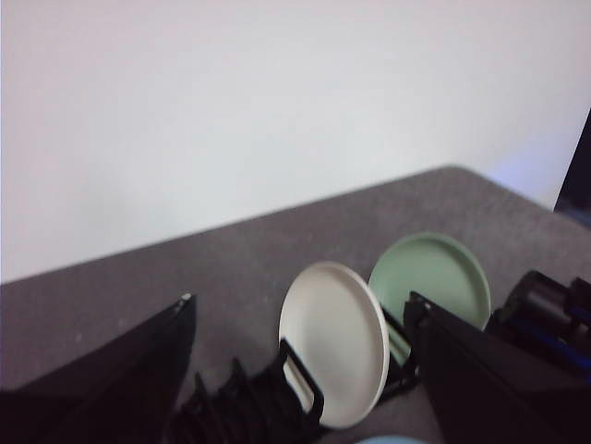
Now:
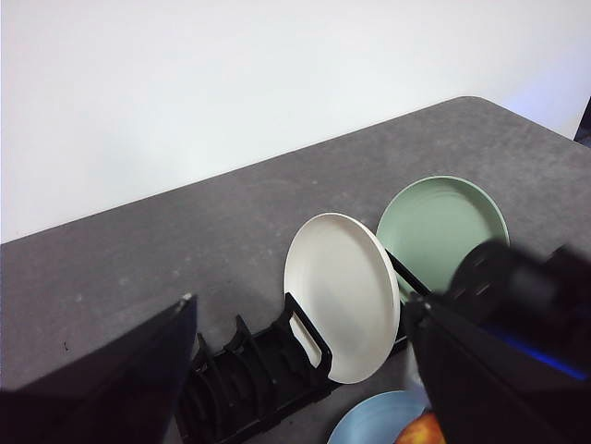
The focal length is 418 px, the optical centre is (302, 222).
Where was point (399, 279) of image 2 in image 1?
[390, 330]
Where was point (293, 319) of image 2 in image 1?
[286, 364]
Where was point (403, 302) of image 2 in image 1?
[392, 352]
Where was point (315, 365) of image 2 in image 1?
[306, 410]
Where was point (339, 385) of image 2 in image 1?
[329, 431]
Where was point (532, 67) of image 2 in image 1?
[512, 142]
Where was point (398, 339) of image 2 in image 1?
[387, 387]
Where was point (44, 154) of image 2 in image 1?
[59, 199]
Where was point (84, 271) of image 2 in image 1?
[85, 312]
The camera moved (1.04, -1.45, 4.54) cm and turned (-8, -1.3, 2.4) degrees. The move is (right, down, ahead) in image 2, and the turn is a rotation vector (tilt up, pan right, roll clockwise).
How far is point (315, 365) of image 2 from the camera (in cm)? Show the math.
Same point in image 1: (306, 410)
Lens distortion: small
Without the rotation = (306, 410) rotated by (8, 1.3, -2.4) degrees = (321, 343)
Shift in y = 343 - 365 = -22 px
Pixels from centre = 343 - 222 = 121 px
Depth = (focal length × move down - pixels from centre × move ahead) / shift = (418 × (-1.45) - 121 × 4.54) / (-22) = (-606.1 - 549.34) / (-22) = -1155.44 / (-22) = 52.5 cm
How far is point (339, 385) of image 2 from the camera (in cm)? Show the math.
Same point in image 1: (329, 431)
Lens distortion: small
Without the rotation = (329, 431) rotated by (8, 1.3, -2.4) degrees = (344, 361)
Shift in y = 361 - 385 = -24 px
Pixels from centre = 361 - 222 = 139 px
Depth = (focal length × move down - pixels from centre × move ahead) / shift = (418 × (-1.45) - 139 × 4.54) / (-24) = (-606.1 - 631.06) / (-24) = -1237.16 / (-24) = 51.5 cm
